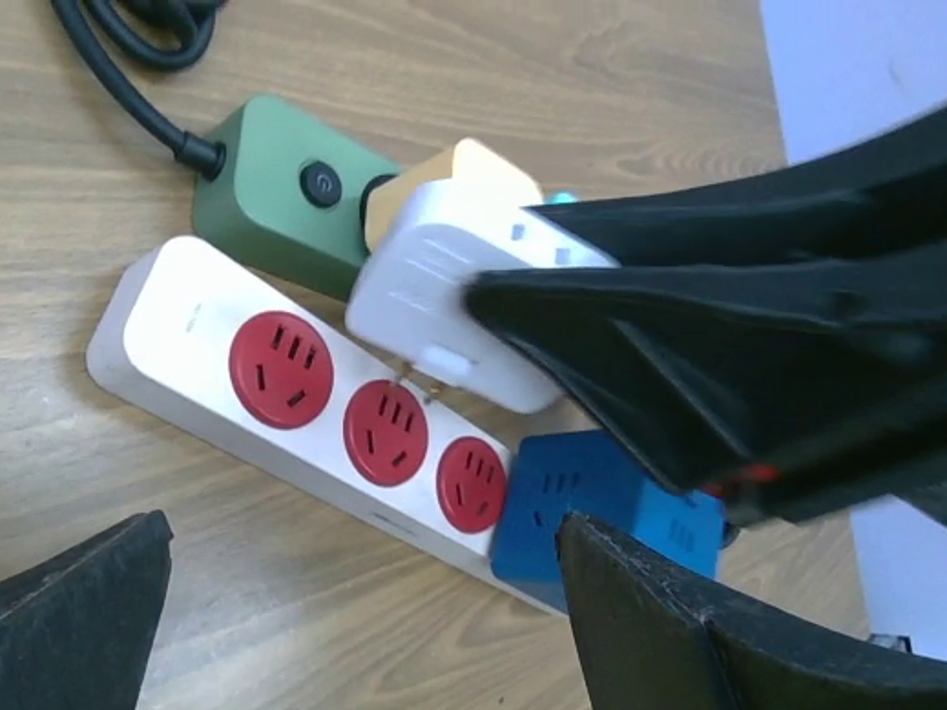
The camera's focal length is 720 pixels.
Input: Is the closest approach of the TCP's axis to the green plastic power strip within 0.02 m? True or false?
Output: false
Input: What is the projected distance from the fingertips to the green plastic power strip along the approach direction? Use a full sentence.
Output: The forward offset of the green plastic power strip from the gripper's fingertips along the tool axis is 0.114 m.
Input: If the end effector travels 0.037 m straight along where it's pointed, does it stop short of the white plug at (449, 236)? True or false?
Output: true
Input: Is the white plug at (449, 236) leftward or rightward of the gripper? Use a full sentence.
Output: Relative to my fingers, the white plug at (449, 236) is on my right.
